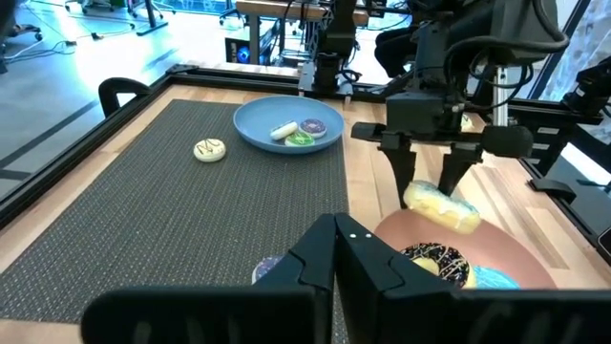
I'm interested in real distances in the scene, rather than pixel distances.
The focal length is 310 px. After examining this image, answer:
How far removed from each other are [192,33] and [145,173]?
480.0 cm

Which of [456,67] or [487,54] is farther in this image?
[456,67]

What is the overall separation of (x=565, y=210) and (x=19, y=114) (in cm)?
322.4

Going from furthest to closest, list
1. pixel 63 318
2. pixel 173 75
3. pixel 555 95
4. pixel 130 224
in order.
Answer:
pixel 555 95 → pixel 173 75 → pixel 130 224 → pixel 63 318

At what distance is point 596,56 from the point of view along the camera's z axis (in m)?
2.403

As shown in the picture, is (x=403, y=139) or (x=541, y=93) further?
(x=541, y=93)

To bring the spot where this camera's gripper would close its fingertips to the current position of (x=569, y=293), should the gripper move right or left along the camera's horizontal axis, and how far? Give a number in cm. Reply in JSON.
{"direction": "right", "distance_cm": 2.0}

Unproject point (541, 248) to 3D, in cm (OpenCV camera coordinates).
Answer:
(30.0, 9.4, 39.3)

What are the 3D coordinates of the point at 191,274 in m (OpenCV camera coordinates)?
(-0.121, 0.103, 0.321)

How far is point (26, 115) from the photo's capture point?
2.322 metres

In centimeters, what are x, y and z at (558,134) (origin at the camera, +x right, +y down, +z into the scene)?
(62.0, -10.2, 75.7)

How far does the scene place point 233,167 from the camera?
48.1 centimetres

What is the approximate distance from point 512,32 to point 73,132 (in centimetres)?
268.9

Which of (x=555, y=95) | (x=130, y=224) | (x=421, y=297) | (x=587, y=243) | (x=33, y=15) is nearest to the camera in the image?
(x=421, y=297)

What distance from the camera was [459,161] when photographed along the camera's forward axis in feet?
1.043

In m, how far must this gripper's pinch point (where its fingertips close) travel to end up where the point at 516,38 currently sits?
0.256

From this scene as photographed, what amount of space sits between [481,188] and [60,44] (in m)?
4.700

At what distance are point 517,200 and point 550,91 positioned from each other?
3.270 metres

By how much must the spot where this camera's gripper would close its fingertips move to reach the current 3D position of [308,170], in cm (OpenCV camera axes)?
(-0.9, -2.7, 38.3)

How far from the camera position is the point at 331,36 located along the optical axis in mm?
638

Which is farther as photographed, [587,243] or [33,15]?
[33,15]

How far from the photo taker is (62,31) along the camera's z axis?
3876 millimetres

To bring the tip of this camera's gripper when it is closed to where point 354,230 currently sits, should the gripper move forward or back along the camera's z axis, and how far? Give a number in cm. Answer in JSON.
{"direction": "back", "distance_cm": 1.9}

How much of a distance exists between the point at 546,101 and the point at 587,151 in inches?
96.01

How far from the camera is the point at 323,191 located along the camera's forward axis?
1.481 feet

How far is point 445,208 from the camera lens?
330 mm

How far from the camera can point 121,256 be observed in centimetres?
33.2
